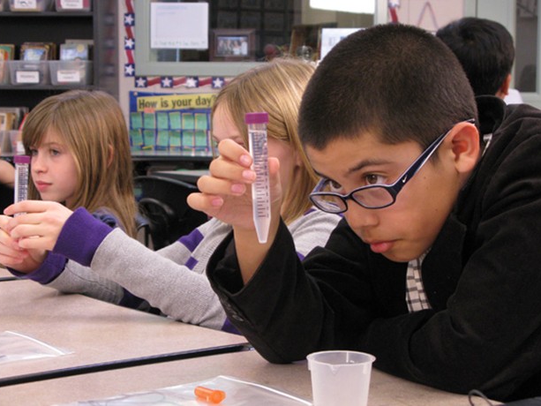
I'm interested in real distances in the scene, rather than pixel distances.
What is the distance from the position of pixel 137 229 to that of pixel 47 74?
2.33 meters

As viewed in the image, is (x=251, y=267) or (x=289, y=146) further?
(x=289, y=146)

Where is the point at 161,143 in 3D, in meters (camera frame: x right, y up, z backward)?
(-0.59, 0.32, -4.55)

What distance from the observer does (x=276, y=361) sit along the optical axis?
107cm

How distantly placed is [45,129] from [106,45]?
7.58ft

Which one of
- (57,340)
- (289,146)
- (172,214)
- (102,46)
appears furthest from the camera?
(102,46)

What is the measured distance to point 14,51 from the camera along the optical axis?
176 inches

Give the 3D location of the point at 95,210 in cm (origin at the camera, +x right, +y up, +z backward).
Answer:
(-44, -2, -213)

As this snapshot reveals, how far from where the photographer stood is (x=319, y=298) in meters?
1.10

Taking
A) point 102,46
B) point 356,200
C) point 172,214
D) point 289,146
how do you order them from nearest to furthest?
point 356,200, point 289,146, point 172,214, point 102,46

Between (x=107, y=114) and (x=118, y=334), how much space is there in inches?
45.6

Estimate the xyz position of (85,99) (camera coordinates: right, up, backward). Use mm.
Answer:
(-501, 280, -2274)

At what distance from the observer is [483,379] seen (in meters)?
0.94

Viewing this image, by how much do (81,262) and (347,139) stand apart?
1.84 feet

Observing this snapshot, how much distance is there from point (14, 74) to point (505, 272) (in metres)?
3.77

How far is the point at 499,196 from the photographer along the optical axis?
3.21 ft

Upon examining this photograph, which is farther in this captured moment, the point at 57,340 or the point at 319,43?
the point at 319,43

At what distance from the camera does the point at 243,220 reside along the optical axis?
103 centimetres

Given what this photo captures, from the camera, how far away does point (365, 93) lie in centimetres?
103

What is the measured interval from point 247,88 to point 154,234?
4.72 feet

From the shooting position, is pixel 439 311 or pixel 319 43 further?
pixel 319 43

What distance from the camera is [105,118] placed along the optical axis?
7.46 ft

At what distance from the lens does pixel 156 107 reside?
457 cm
